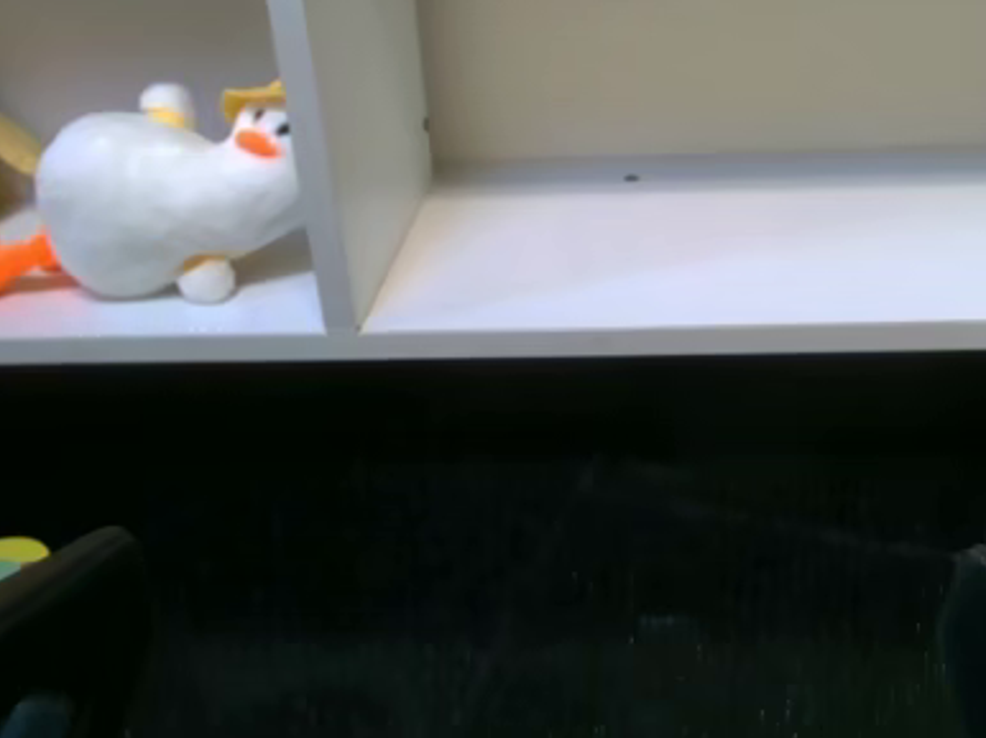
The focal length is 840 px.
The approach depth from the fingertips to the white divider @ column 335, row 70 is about 229mm.
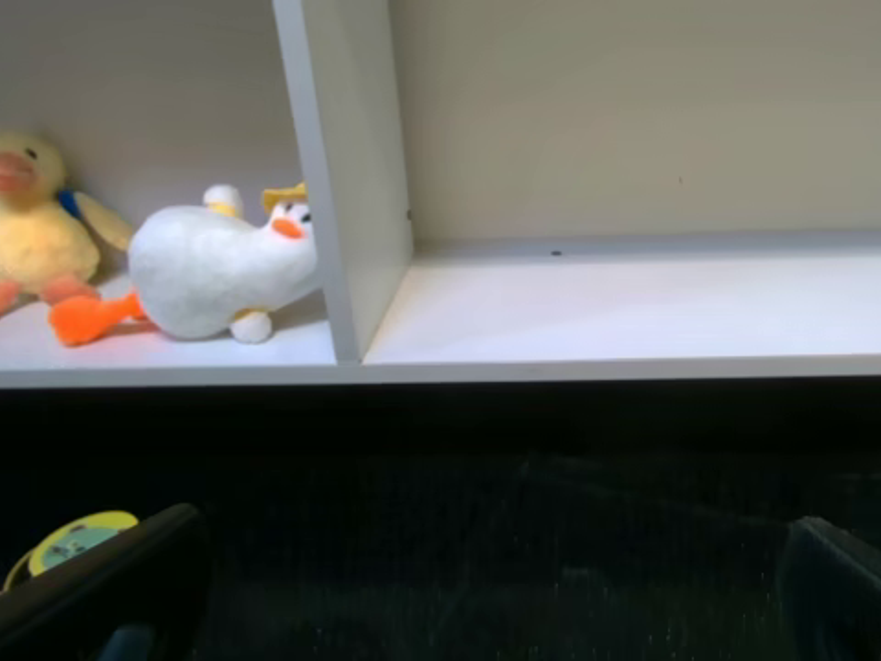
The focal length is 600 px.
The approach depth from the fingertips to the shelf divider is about 226mm.
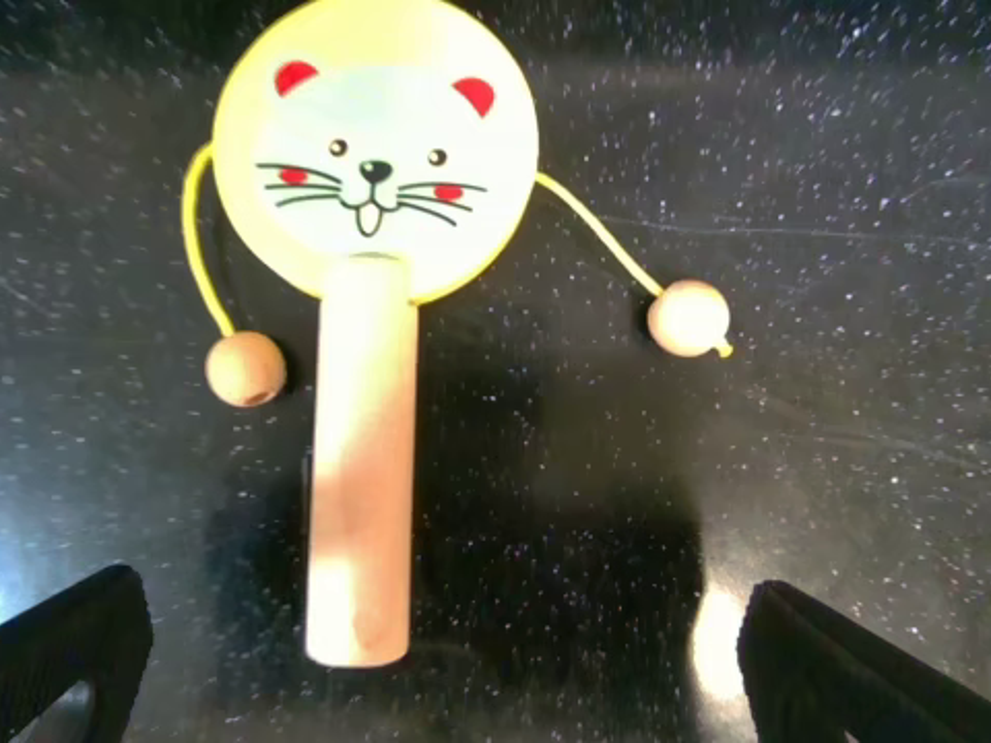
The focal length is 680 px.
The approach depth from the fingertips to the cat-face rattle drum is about 28mm.
